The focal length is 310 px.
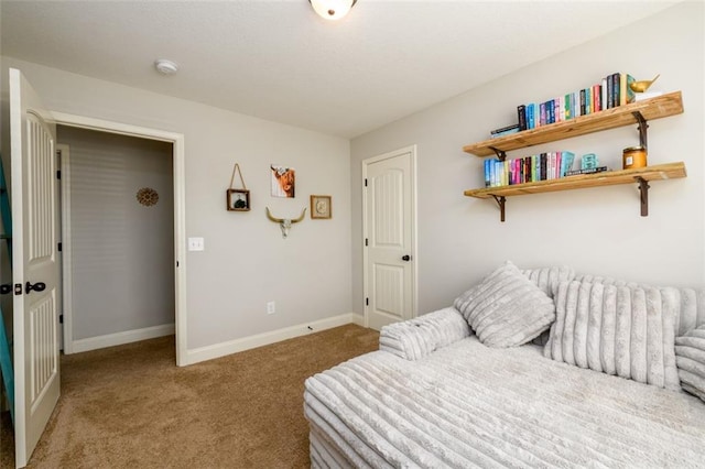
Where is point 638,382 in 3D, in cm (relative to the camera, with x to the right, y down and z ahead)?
(128, 66, 139)

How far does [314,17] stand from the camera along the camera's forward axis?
1.74 meters

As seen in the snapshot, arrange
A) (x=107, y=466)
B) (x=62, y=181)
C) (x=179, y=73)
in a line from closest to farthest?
(x=107, y=466), (x=179, y=73), (x=62, y=181)

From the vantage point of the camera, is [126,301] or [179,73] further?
[126,301]

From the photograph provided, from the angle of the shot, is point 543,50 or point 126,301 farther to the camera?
point 126,301

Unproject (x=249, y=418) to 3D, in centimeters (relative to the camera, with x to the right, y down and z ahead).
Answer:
(-65, 116, 194)

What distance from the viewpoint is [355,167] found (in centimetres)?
389

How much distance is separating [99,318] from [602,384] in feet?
13.8

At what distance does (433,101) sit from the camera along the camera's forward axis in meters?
2.88

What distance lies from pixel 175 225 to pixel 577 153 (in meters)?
3.16

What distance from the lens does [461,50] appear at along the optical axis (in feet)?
6.79

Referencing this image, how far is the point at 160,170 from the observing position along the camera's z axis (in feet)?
11.9

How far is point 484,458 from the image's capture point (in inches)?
34.5

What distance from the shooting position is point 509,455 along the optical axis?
88 centimetres

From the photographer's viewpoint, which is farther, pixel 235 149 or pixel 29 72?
pixel 235 149

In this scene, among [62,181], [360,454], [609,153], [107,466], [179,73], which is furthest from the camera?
[62,181]

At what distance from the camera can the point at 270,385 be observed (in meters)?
2.36

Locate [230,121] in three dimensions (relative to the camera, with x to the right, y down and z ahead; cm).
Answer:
(-120, -111, 304)

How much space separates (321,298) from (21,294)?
2548mm

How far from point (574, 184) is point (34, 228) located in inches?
126

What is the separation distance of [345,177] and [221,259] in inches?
69.9

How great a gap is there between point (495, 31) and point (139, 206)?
377cm

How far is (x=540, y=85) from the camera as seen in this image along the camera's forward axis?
2221 mm
